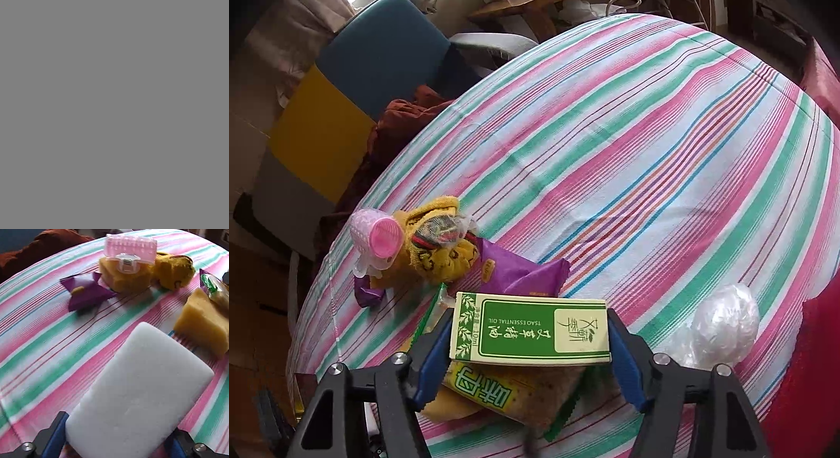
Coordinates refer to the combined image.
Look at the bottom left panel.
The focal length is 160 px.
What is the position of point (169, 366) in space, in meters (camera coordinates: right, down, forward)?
(0.032, 0.013, 0.089)

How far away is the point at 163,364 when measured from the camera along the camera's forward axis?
9.1cm

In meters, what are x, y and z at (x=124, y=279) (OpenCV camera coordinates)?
(0.012, -0.079, 0.189)

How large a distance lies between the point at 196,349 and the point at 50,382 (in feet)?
0.519

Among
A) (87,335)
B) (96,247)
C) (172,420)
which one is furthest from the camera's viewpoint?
(96,247)

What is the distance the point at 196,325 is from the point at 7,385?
0.211 m

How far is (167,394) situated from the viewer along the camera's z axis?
8.3 centimetres

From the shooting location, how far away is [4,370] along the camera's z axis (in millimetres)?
149

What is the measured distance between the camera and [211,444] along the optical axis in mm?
106

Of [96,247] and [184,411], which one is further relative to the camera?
[96,247]

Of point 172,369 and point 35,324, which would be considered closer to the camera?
point 172,369

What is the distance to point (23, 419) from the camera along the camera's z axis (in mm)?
120

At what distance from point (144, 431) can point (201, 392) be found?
0.040 meters

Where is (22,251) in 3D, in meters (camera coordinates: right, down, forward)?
(-0.256, -0.278, 0.358)

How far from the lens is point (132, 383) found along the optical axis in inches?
3.62

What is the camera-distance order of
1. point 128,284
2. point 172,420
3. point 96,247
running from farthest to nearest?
point 96,247
point 128,284
point 172,420

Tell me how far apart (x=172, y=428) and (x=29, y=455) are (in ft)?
0.260

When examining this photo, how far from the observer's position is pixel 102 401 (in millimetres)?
93

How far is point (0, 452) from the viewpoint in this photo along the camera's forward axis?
9.8cm

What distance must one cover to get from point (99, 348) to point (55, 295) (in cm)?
11.6

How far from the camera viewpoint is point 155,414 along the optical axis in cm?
8.1

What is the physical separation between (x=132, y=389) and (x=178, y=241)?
0.502 meters

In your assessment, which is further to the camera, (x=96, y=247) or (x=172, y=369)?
(x=96, y=247)
